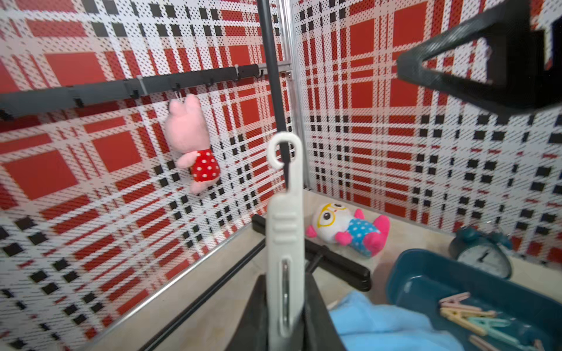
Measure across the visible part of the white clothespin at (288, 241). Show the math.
Physical size: about 1.2 cm
Edge pixels: (266, 241), (304, 241)
Size in the image = 304 - 266 = 38 px
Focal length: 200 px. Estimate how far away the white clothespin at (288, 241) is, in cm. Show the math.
Depth = focal length * physical size / size in the image = 200 * 1.2 / 38 = 6.3 cm
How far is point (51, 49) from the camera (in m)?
0.33
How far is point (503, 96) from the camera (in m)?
0.12
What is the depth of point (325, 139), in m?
0.76
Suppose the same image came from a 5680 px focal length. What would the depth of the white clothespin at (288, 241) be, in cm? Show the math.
Depth = focal length * physical size / size in the image = 5680 * 1.2 / 38 = 179.4 cm
